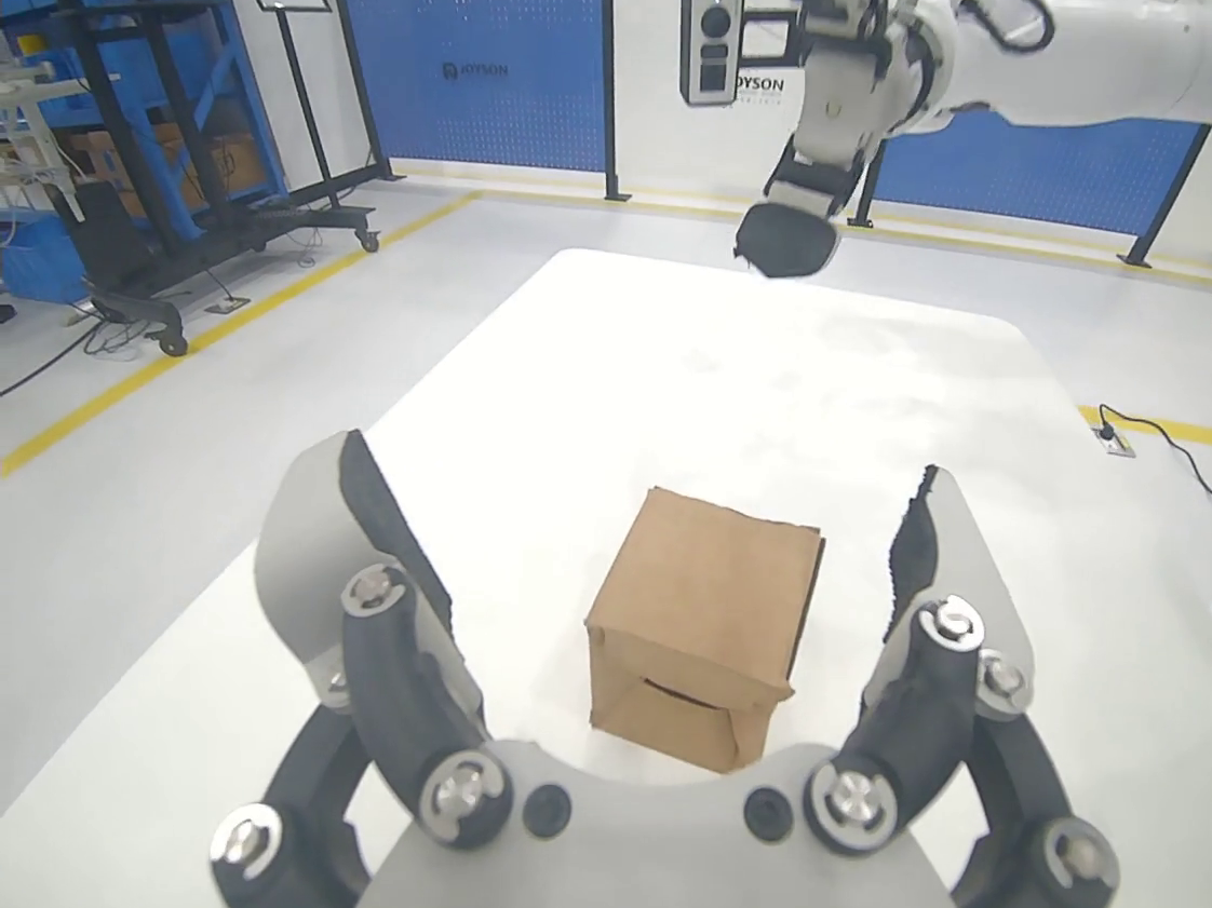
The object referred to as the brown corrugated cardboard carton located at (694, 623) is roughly 11.2 cm long.
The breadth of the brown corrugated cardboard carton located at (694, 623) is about 7.3 cm.
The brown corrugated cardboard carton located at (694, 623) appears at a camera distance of 18.6 cm.
